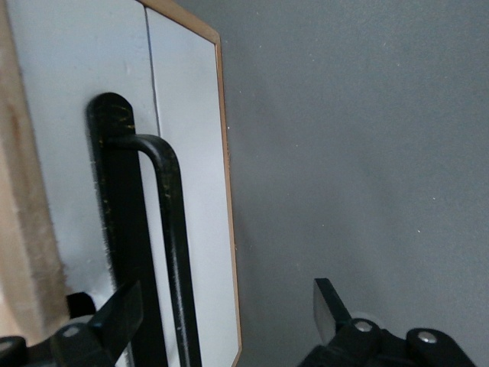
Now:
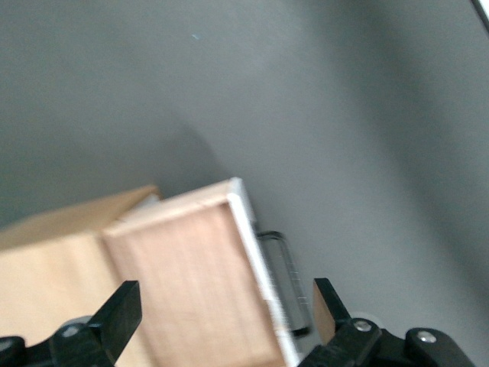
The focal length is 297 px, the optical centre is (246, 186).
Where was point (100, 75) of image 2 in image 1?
out of view
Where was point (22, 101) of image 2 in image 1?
out of view
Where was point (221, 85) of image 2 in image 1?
out of view
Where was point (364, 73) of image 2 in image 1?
out of view
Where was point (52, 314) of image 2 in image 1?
out of view
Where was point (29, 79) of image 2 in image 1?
out of view
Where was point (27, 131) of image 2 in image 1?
out of view
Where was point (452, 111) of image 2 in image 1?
out of view
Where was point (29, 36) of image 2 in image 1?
out of view
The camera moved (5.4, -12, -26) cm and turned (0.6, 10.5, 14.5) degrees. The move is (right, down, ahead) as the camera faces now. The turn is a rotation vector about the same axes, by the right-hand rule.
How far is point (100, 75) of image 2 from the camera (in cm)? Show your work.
Match in image 1: out of view, so can't triangulate
Depth by eye ≈ 48.6 cm
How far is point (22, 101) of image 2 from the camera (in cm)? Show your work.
Match in image 1: out of view, so can't triangulate
Depth by eye ≈ 50.6 cm
